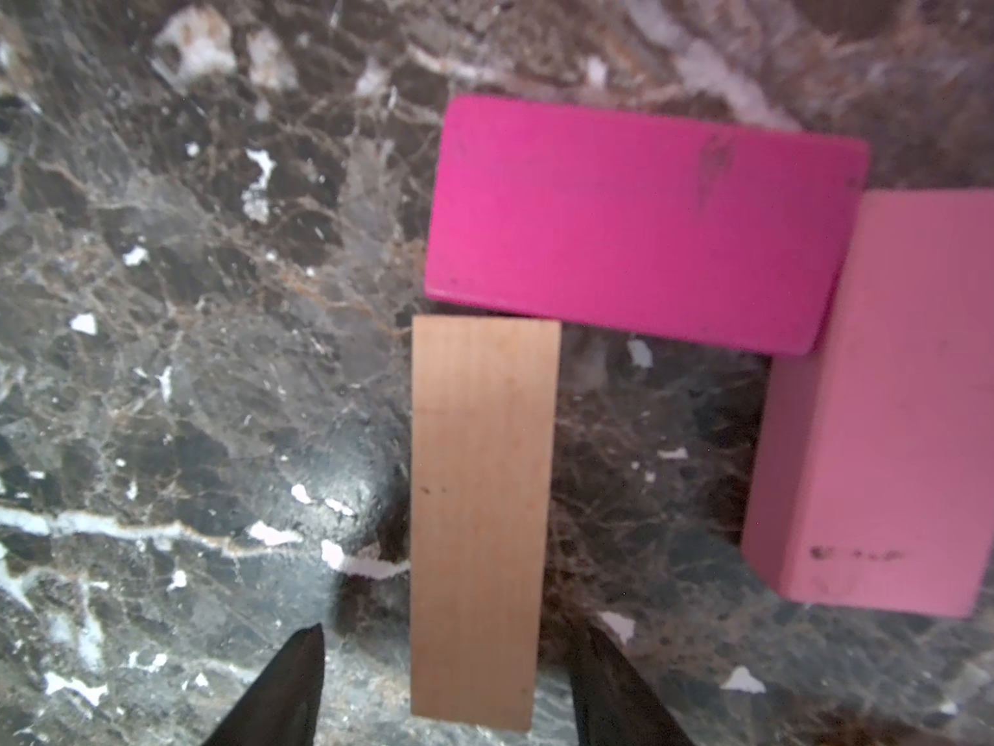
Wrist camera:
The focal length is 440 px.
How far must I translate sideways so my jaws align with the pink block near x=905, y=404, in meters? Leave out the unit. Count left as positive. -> -0.069
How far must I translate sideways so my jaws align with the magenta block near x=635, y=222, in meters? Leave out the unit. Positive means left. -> -0.028
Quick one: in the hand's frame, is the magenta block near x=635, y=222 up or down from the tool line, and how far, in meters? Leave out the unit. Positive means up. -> 0.081
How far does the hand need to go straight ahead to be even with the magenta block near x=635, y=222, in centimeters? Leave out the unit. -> 0.7
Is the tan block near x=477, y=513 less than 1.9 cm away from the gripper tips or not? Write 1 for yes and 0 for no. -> 0
